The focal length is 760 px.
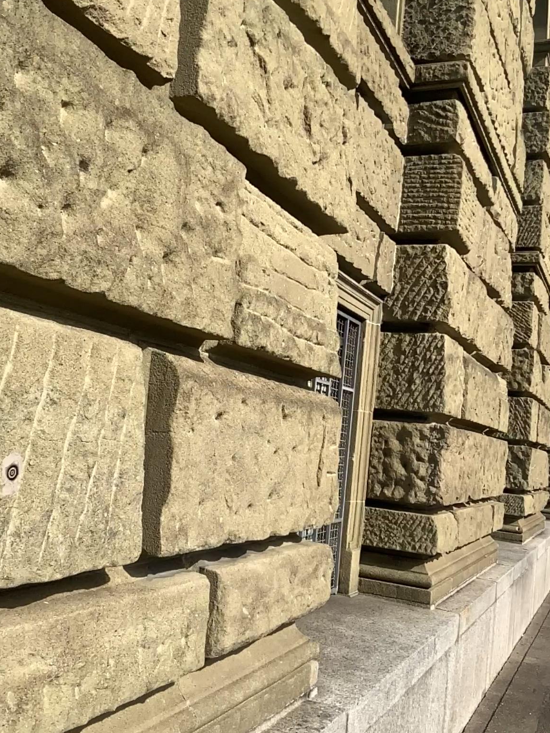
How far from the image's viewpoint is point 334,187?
255 cm

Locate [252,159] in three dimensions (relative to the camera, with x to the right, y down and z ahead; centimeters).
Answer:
(-6, -55, 204)

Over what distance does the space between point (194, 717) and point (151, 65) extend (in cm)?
150

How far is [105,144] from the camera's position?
4.63 ft

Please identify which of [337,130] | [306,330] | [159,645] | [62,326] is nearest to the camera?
[62,326]

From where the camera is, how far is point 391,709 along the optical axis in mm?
2901

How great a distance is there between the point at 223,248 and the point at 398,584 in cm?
283

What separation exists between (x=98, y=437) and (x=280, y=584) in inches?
40.2

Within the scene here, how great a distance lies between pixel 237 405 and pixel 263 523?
34cm

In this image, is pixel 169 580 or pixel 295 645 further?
pixel 295 645

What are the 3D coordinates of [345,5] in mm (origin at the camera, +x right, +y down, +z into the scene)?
(241, -1242, 2659)

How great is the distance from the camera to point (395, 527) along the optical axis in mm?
4208

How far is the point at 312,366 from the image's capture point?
7.89 ft

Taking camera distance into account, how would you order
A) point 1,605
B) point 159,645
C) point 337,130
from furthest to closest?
point 337,130, point 159,645, point 1,605

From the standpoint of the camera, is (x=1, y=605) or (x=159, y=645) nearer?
(x=1, y=605)

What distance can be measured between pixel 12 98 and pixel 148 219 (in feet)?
1.31

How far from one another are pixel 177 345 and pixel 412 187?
9.39ft

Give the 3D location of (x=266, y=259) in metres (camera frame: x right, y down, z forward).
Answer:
(-0.02, -0.29, 2.11)

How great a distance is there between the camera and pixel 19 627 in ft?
4.08

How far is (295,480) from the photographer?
2.26m

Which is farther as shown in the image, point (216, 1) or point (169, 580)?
point (216, 1)

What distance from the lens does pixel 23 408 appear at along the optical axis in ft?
4.08

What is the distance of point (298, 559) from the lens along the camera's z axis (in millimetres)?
2372
